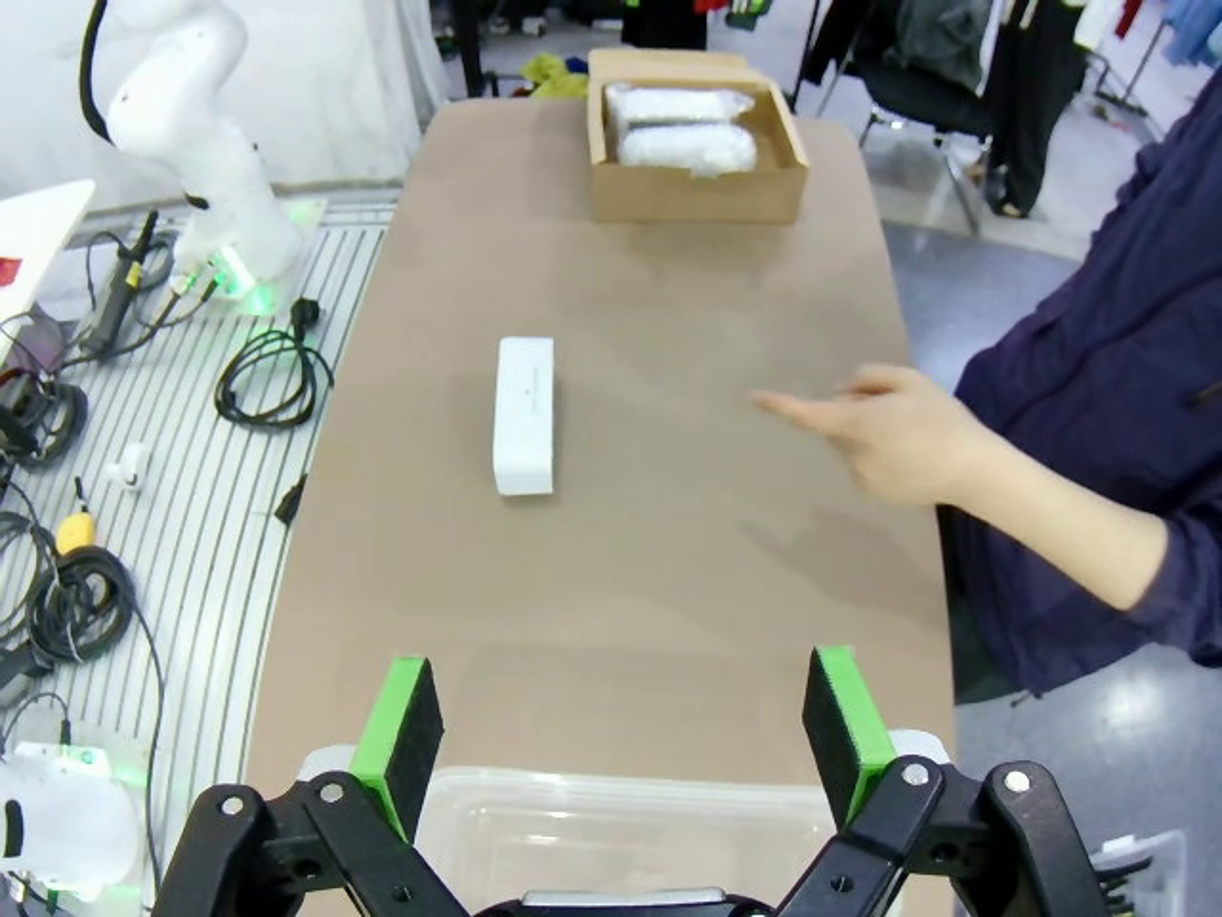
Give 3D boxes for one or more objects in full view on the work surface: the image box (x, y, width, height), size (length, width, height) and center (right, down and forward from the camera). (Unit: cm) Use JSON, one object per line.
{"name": "white rectangular box", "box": [493, 338, 63, 159], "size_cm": [12.8, 4.7, 7.2], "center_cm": [-7.3, -2.9, 60.7]}

